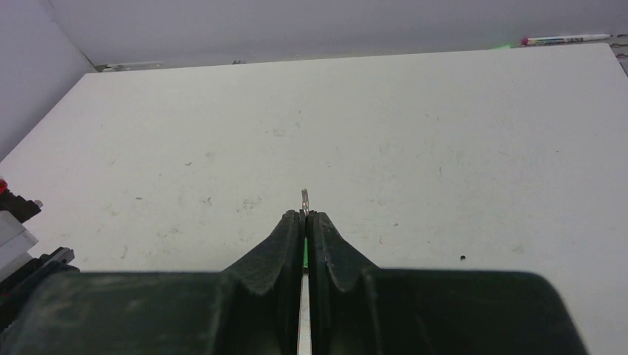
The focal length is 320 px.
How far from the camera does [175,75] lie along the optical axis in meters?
0.727

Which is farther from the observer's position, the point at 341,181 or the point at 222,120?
the point at 222,120

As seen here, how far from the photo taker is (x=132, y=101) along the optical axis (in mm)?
693

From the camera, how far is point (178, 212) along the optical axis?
0.474 meters

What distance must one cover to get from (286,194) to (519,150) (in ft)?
1.043

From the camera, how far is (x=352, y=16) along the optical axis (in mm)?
611

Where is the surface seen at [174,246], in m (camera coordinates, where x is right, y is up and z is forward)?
(-0.188, -0.095, 0.438)

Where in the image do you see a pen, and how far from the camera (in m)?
(563, 38), 0.554 m

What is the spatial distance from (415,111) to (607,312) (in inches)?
13.03

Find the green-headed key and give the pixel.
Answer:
(305, 254)

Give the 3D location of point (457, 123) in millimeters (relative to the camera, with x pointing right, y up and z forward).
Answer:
(216, 80, 474)

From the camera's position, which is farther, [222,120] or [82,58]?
[82,58]

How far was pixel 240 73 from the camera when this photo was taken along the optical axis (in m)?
0.675

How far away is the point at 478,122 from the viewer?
1.531ft

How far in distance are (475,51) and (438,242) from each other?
15.39 inches

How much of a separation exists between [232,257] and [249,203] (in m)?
0.083

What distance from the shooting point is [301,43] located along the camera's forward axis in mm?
682

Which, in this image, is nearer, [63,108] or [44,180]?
[44,180]

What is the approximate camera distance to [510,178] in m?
0.400
